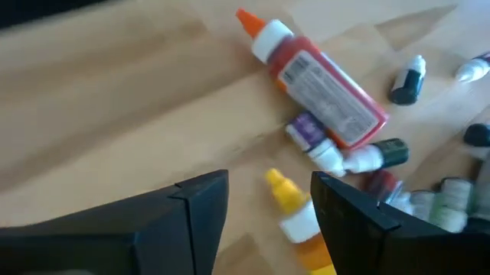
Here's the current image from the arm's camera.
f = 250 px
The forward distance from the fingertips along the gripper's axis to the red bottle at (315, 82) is 6.3 cm.
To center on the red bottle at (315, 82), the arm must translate right.
